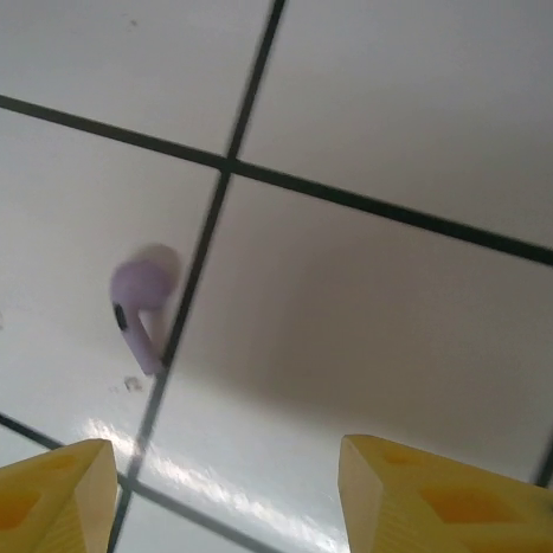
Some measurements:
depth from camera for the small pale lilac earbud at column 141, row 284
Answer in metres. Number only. 0.132
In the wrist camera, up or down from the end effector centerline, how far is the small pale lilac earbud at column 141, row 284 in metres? up: 0.014
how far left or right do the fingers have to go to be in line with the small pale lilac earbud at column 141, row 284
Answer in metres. left: 0.023
